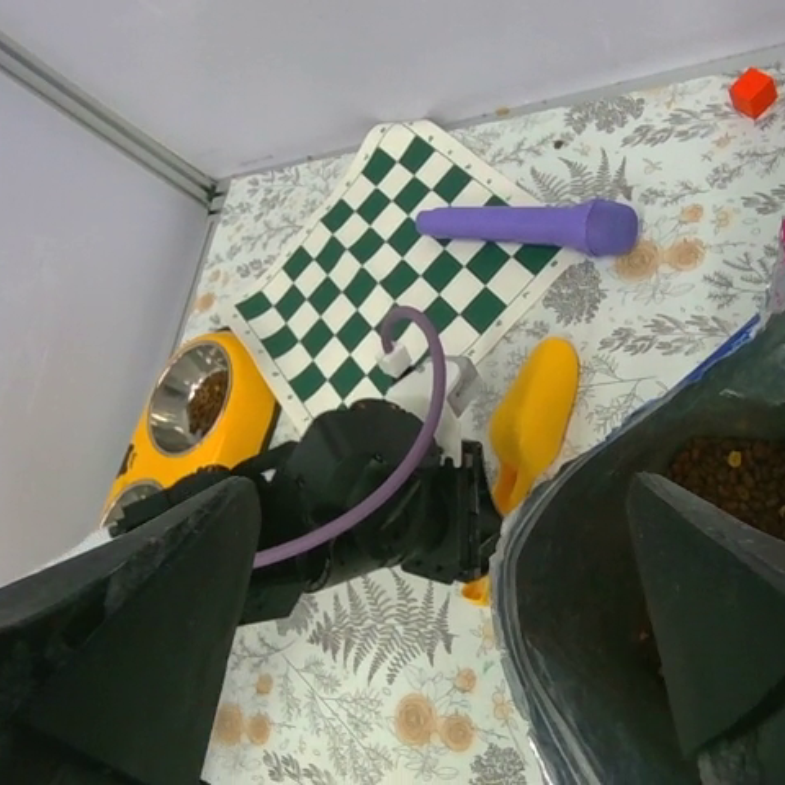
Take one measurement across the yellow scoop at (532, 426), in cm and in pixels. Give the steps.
Actual span ≈ 5.9 cm
Edge pixels: (495, 414), (563, 437)
Span in pixels = √((563 - 495)² + (437 - 414)²) = 72 px
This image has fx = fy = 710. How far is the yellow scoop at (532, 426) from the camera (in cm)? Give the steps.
Distance from the camera = focal length × actual span / span in pixels = 710 × 5.9 / 72 = 58.2 cm
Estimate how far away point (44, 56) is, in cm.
81.6
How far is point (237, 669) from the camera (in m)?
0.695
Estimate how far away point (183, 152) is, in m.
0.970
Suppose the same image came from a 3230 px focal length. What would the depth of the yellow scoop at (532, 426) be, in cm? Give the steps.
Distance from the camera = focal length × actual span / span in pixels = 3230 × 5.9 / 72 = 264.7 cm
